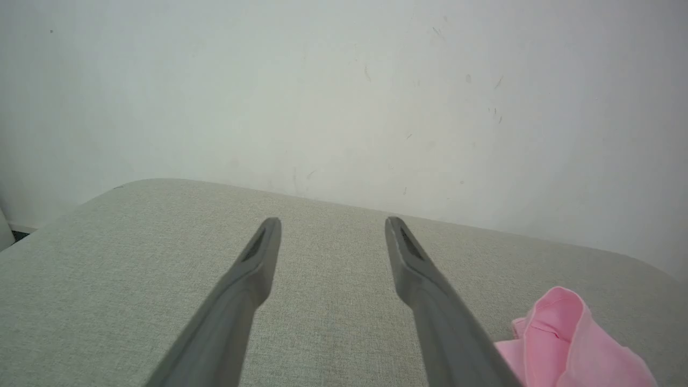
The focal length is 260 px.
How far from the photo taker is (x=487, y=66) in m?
0.516

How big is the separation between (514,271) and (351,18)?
499 millimetres

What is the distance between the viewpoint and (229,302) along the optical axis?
69mm

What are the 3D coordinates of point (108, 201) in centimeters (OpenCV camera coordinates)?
(-35.0, 2.4, 38.7)

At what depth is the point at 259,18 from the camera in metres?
0.491

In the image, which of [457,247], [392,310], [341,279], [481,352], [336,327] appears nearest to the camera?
[481,352]

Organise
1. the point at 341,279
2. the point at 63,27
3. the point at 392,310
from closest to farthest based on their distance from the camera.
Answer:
the point at 392,310, the point at 341,279, the point at 63,27

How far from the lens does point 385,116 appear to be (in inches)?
22.13

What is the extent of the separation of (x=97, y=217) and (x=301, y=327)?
12.64 inches

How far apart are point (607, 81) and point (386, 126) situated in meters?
0.461

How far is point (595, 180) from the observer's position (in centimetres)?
61.2

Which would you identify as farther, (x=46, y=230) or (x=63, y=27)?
(x=63, y=27)

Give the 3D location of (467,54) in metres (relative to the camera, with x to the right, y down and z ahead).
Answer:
(0.241, -0.253, 0.509)

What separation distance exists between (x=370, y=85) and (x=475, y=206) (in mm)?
384

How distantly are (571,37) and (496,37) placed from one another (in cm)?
14.6

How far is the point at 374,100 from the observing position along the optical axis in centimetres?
54.8

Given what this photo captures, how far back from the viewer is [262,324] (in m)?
0.227

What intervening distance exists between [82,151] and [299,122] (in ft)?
1.727

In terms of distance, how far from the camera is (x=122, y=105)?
559 mm

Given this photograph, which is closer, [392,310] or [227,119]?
[392,310]

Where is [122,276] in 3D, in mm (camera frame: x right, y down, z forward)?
(-215, 89, 253)

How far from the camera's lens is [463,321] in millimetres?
61
